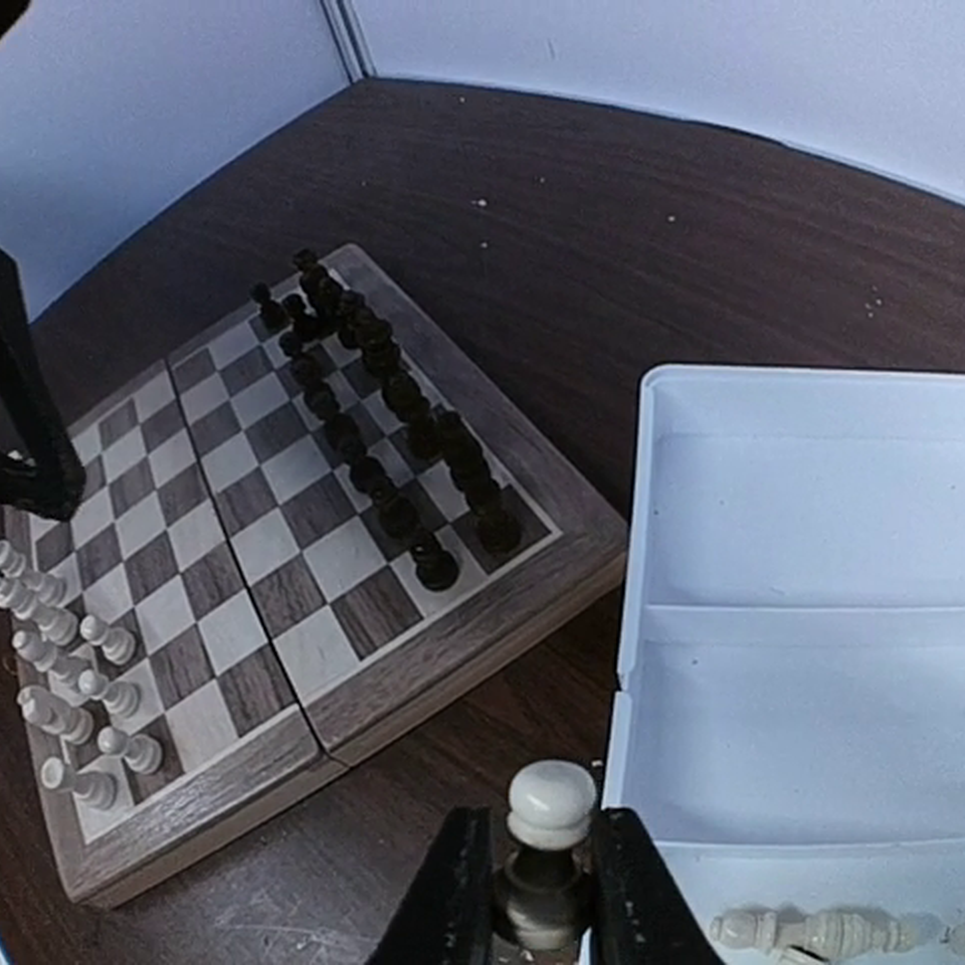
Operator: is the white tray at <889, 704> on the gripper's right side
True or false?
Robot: true
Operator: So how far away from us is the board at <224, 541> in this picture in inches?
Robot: Roughly 11.5 inches.
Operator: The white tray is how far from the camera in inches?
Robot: Maybe 8.6 inches.
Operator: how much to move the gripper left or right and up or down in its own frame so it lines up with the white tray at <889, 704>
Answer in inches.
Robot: Shift 5.1 inches to the right and 3.0 inches down.
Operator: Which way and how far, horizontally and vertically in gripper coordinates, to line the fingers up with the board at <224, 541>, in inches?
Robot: The alignment correction needed for the board at <224, 541> in the end effector's frame is 5.7 inches to the left and 2.3 inches down.
